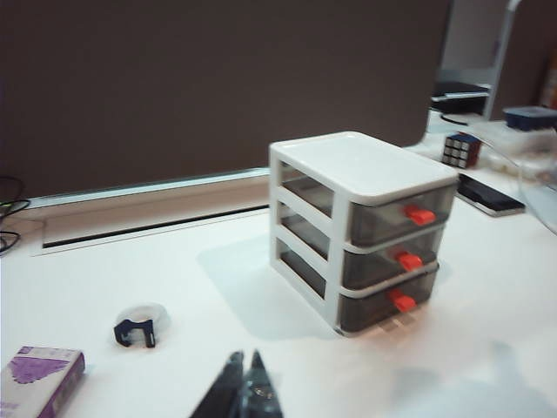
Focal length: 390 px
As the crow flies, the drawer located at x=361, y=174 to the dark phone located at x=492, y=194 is 44.6 cm.
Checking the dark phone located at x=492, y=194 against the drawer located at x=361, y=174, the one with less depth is the drawer.
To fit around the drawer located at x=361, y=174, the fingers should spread 19.6 cm.
